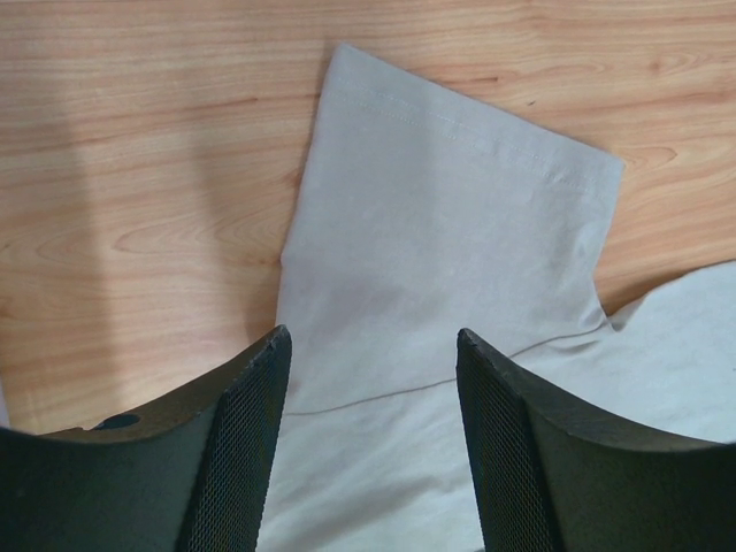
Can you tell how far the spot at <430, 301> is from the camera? The spot at <430, 301> sits 25.2 cm from the camera.
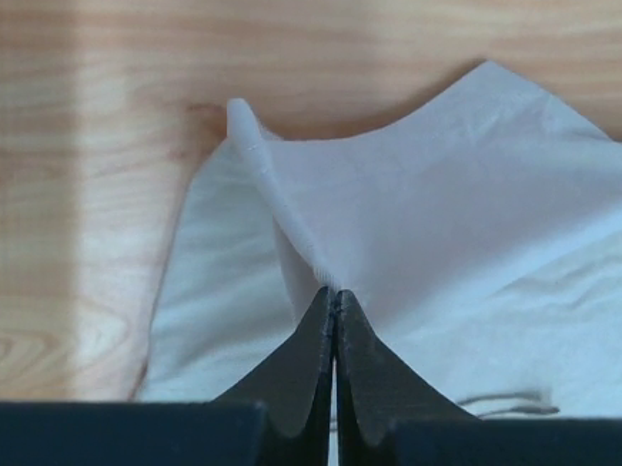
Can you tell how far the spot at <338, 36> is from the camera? The spot at <338, 36> sits 24.2 cm from the camera.
